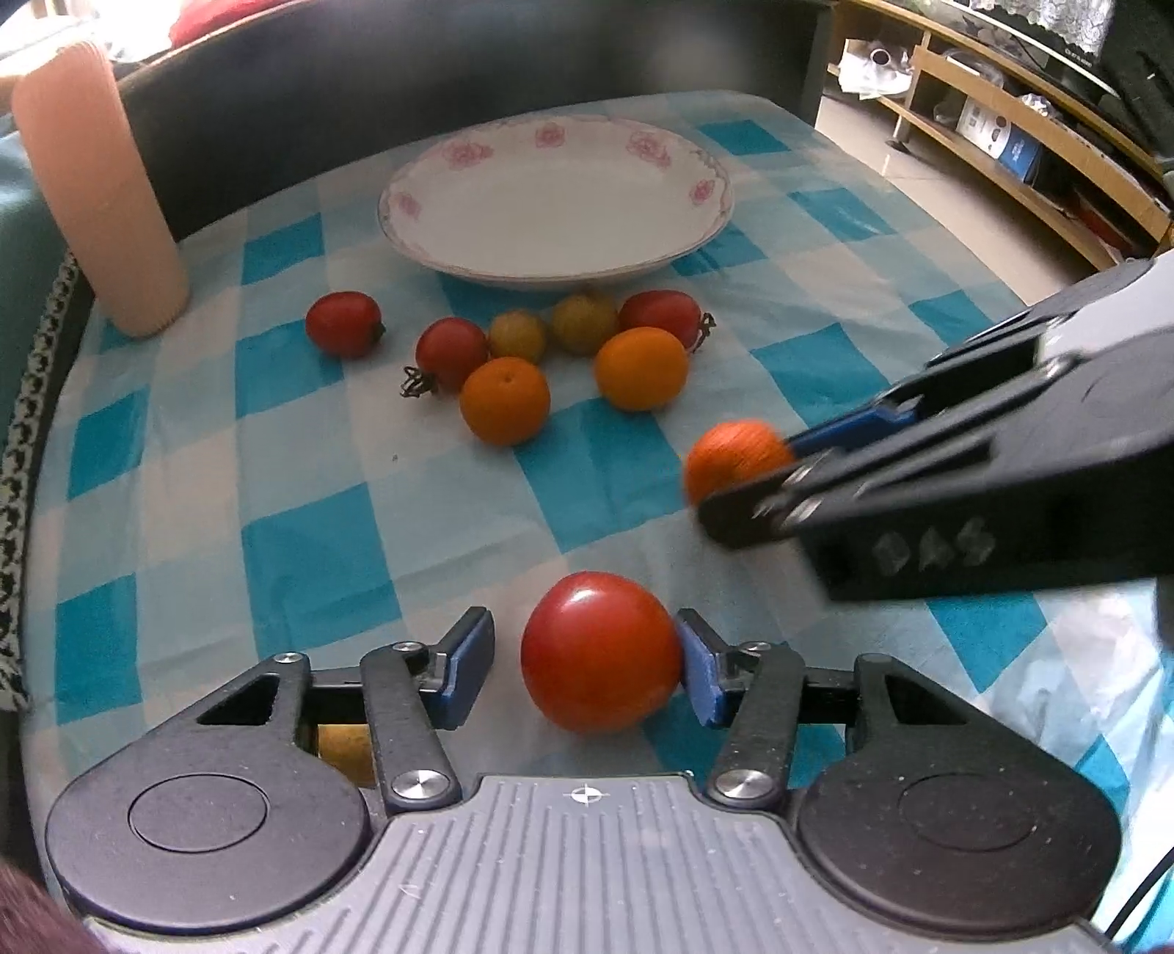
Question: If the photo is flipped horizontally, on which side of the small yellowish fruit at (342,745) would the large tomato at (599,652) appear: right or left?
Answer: left

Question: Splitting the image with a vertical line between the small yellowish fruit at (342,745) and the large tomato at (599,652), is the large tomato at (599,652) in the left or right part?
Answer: right

